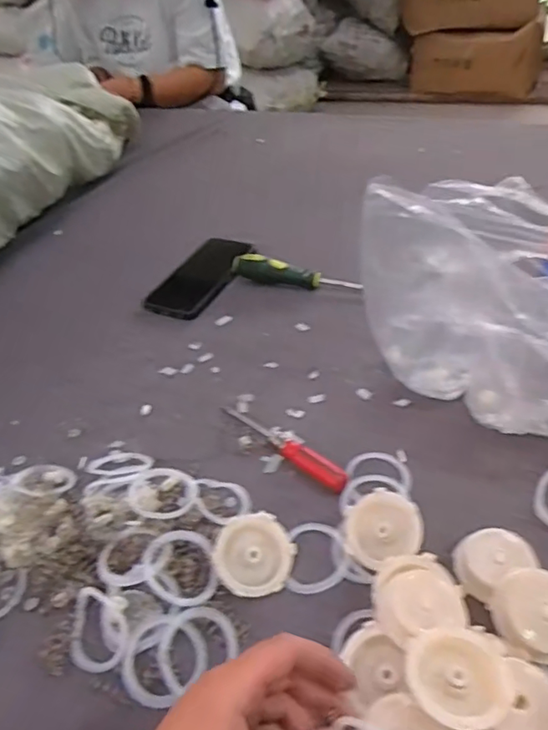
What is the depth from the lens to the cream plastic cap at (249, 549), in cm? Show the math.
Edges: (255, 513), (255, 597)
Real size across the line of sight: about 6.0 cm
Size in pixels = 597 - 513 = 84 px
Focal length: about 550 px
Distance = focal length * real size / size in pixels = 550 * 6.0 / 84 = 39.3 cm
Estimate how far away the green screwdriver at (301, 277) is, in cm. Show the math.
Edges: (239, 255), (361, 290)
Real size across the line of sight: about 15.2 cm
Size in pixels = sqrt((361 - 239)^2 + (290 - 255)^2) = 127 px
Distance = focal length * real size / size in pixels = 550 * 15.2 / 127 = 65.8 cm
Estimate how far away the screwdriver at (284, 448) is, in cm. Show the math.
Edges: (224, 408), (344, 488)
Real size across the line of sight: about 12.6 cm
Size in pixels = sqrt((344 - 224)^2 + (488 - 408)^2) = 144 px
Distance = focal length * real size / size in pixels = 550 * 12.6 / 144 = 48.1 cm
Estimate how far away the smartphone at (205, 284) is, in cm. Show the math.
Edges: (162, 315), (240, 242)
Real size across the line of sight: about 13.5 cm
Size in pixels = sqrt((240 - 162)^2 + (315 - 242)^2) = 107 px
Distance = focal length * real size / size in pixels = 550 * 13.5 / 107 = 69.4 cm
